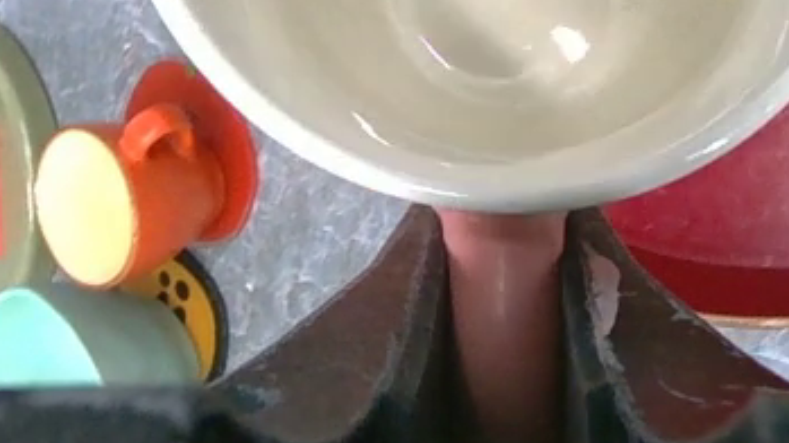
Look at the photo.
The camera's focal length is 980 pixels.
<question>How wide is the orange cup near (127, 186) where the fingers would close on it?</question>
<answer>7.4cm</answer>
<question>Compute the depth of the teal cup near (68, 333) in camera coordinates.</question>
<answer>37.8cm</answer>
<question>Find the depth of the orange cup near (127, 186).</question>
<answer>35.9cm</answer>
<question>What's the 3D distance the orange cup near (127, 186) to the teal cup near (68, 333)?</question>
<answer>6.9cm</answer>
